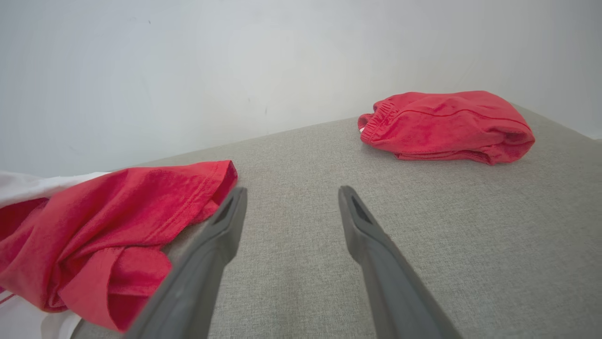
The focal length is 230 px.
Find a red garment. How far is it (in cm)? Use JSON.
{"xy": [464, 125], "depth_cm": 21.8}
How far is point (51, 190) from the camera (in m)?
0.226
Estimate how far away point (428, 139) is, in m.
0.236
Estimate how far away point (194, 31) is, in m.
0.467
